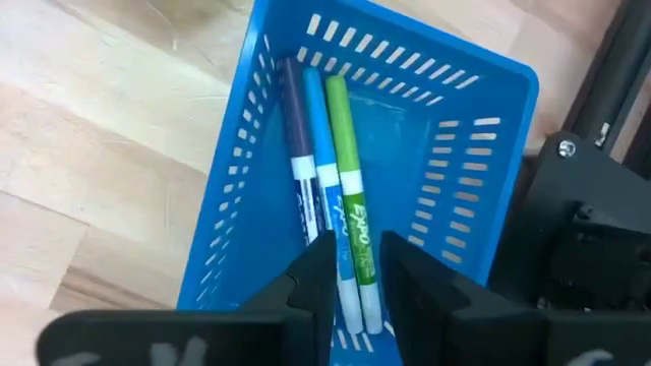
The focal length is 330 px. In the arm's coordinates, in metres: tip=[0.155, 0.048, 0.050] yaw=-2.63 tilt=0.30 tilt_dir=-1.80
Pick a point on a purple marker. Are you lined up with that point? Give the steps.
Purple marker: at (298, 153)
Spot straight below the gripper: (325, 208)
Gap right in the picture ≈ -0.013 m
Gap up in the picture ≈ 0.027 m
Picture right, in the arm's axes = (cos(yaw), sin(yaw)) = (cos(-2.63), sin(-2.63)) = (-0.872, -0.490)
Picture up, in the arm's axes = (-sin(yaw), cos(yaw)) = (0.490, -0.872)
Move = gap right · picture right + gap up · picture up = -0.013 · (-0.872, -0.490) + 0.027 · (0.490, -0.872) = (0.025, -0.017) m
Target = tip + move = (0.155, 0.048) + (0.025, -0.017) = (0.180, 0.031) m
Length of the move = √(0.025² + (-0.017)²) = 0.030 m
Lined up (within 0.02 m)? 0.030 ≥ 0.02, so no
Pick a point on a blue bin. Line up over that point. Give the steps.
Blue bin: at (476, 162)
Spot straight below the gripper: (325, 208)
Gap right in the picture ≈ 0.065 m
Gap up in the picture ≈ 0.023 m
Picture right, in the arm's axes = (cos(yaw), sin(yaw)) = (cos(-2.63), sin(-2.63)) = (-0.872, -0.490)
Picture up, in the arm's axes = (-sin(yaw), cos(yaw)) = (0.490, -0.872)
Move = gap right · picture right + gap up · picture up = 0.065 · (-0.872, -0.490) + 0.023 · (0.490, -0.872) = (-0.045, -0.052) m
Target = tip + move = (0.155, 0.048) + (-0.045, -0.052) = (0.110, -0.004) m
Length of the move = √((-0.045)² + (-0.052)²) = 0.069 m
Lined up before the move (within 0.02 m)? 0.069 ≥ 0.02, so no
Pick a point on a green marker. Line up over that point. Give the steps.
Green marker: at (349, 174)
Spot straight below the gripper: (325, 208)
Gap right in the picture ≈ 0.012 m
Gap up in the picture ≈ 0.016 m
Picture right, in the arm's axes = (cos(yaw), sin(yaw)) = (cos(-2.63), sin(-2.63)) = (-0.872, -0.490)
Picture up, in the arm's axes = (-sin(yaw), cos(yaw)) = (0.490, -0.872)
Move = gap right · picture right + gap up · picture up = 0.012 · (-0.872, -0.490) + 0.016 · (0.490, -0.872) = (-0.003, -0.020) m
Target = tip + move = (0.155, 0.048) + (-0.003, -0.020) = (0.152, 0.028) m
Length of the move = √((-0.003)² + (-0.020)²) = 0.02022 m
Lined up before the move (within 0.02 m)? 0.02022 ≥ 0.02, so no
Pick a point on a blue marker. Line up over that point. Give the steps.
Blue marker: at (324, 183)
Spot straight below the gripper: (325, 208)
Gap right in the picture ≈ 0.000 m
Gap up in the picture ≈ 0.012 m
Picture right, in the arm's axes = (cos(yaw), sin(yaw)) = (cos(-2.63), sin(-2.63)) = (-0.872, -0.490)
Picture up, in the arm's axes = (-sin(yaw), cos(yaw)) = (0.490, -0.872)
Move = gap right · picture right + gap up · picture up = 0.000 · (-0.872, -0.490) + 0.012 · (0.490, -0.872) = (0.006, -0.010) m
Target = tip + move = (0.155, 0.048) + (0.006, -0.010) = (0.161, 0.038) m
Length of the move = √(0.006² + (-0.010)²) = 0.012 m
Lined up before the move (within 0.02 m)? 0.012 < 0.02, so yes
